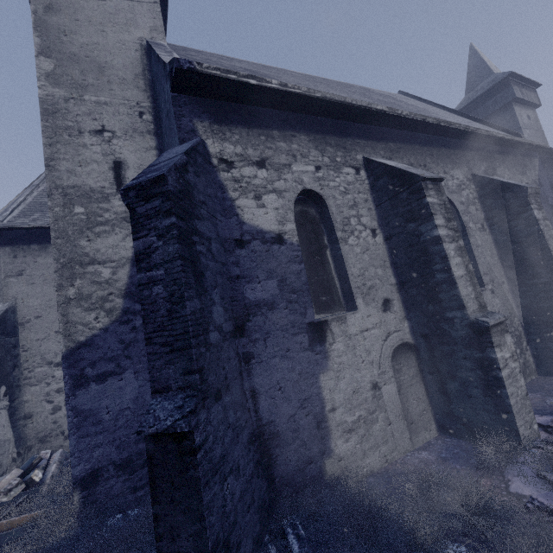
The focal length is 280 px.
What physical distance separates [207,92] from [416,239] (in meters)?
4.85

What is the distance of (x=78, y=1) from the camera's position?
7145mm

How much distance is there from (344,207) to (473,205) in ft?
15.8

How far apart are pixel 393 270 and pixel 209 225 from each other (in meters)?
4.16

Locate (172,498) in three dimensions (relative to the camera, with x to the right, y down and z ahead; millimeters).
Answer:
(-1035, 2211, 2748)

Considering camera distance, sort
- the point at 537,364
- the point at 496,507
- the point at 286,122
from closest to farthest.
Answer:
the point at 496,507, the point at 286,122, the point at 537,364

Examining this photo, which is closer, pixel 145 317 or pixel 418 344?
pixel 145 317

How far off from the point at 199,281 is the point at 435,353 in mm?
4894

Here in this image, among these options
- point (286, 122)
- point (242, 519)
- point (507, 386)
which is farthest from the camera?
point (286, 122)

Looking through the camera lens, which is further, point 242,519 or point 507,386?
point 507,386

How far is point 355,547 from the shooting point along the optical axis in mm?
3121

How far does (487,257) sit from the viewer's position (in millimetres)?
7785

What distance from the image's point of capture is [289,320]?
485cm

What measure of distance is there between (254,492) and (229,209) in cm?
425

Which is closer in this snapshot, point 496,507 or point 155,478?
point 155,478

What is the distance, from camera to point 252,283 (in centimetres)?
471

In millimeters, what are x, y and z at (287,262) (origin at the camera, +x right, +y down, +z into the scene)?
(199, -262, 5082)

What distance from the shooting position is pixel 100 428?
17.4 ft

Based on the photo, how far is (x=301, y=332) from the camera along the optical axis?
489cm

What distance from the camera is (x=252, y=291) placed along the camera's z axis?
4680 millimetres

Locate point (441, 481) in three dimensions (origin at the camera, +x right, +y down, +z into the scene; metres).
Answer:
(2.32, 2.88, 3.88)

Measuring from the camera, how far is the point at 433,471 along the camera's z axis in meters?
4.12

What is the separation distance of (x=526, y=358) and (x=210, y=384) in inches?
343
